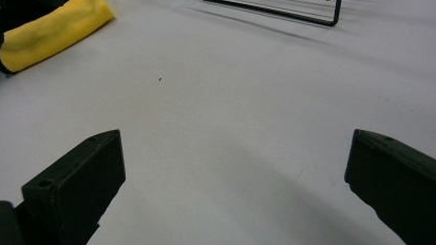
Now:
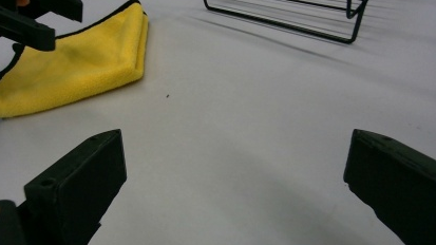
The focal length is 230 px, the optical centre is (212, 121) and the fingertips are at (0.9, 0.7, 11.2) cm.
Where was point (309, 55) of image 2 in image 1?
[294, 38]
